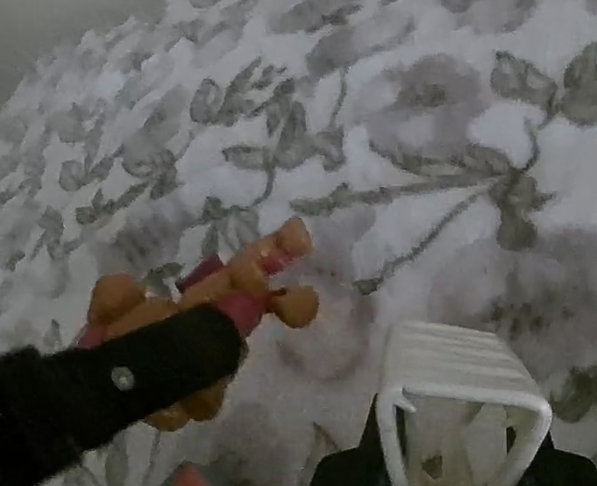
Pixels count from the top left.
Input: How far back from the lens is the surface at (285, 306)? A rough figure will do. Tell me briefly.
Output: The distance between the lens and the surface at (285, 306) is 15 centimetres.
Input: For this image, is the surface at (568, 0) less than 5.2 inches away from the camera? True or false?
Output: false
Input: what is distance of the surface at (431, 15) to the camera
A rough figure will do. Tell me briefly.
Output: In camera coordinates, the surface at (431, 15) has a depth of 27 centimetres.
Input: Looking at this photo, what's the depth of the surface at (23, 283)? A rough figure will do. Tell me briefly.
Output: Seen from the camera, the surface at (23, 283) lies at a depth of 37 centimetres.
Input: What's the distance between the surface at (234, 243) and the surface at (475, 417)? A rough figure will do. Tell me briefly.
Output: Going straight from the surface at (234, 243) to the surface at (475, 417) covers 16 centimetres.
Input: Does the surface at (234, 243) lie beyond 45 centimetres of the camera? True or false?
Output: false
